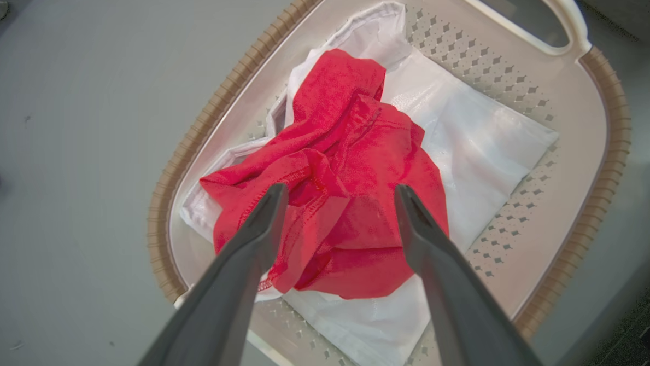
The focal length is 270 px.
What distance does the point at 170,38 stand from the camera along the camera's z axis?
0.366 metres

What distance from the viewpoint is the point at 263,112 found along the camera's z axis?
0.229 m

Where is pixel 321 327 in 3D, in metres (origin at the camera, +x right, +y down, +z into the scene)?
(-0.003, 0.119, 0.211)

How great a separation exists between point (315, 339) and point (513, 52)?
0.915ft

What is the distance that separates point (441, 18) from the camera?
22.9 centimetres

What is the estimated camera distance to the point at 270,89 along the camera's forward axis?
0.731 feet

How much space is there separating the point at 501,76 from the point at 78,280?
541 millimetres

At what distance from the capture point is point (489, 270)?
7.47 inches

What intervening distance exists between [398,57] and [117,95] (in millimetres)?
366

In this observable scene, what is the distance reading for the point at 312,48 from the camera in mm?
232

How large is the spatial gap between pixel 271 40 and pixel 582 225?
0.236 metres

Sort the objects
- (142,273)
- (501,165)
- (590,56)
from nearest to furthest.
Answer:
(590,56) → (501,165) → (142,273)

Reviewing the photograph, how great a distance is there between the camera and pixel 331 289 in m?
0.178

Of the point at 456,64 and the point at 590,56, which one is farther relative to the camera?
the point at 456,64

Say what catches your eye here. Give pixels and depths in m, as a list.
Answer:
- basket (613, 126): 0.158 m

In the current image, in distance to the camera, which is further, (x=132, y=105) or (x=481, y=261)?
(x=132, y=105)

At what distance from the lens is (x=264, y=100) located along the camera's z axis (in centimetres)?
22.3

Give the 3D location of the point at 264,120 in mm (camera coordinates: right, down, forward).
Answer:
(-52, -53, 232)
